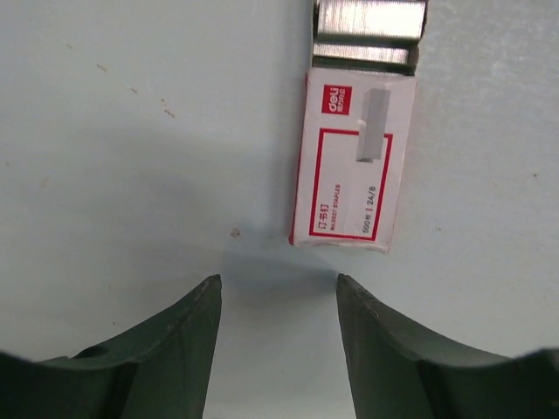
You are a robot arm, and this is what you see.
Question: From the camera's point of view, which is nearer: the point at (140, 392) or the point at (327, 204)? Answer in a sentence.
Answer: From the camera's viewpoint, the closer of the point at (140, 392) and the point at (327, 204) is the point at (140, 392).

Question: From the camera's point of view, which is nearer: the point at (101, 228) or the point at (230, 38)? Answer in a sentence.
Answer: From the camera's viewpoint, the closer of the point at (101, 228) and the point at (230, 38) is the point at (230, 38).

Question: Camera distance of the point at (139, 65) (cm)? Roughly is fine. Answer in a sentence.
Answer: In this image, the depth of the point at (139, 65) is roughly 13 cm.

Question: Any idea how far the point at (140, 392) is from the point at (296, 205) (cm)? Roughly is fine. Answer in a sentence.
Answer: The Euclidean distance from the point at (140, 392) to the point at (296, 205) measures 9 cm.

Question: the depth at the point at (61, 154) (cm)? Roughly is fine. Answer in a sentence.
Answer: Along the camera's viewing axis, the point at (61, 154) is 14 cm out.

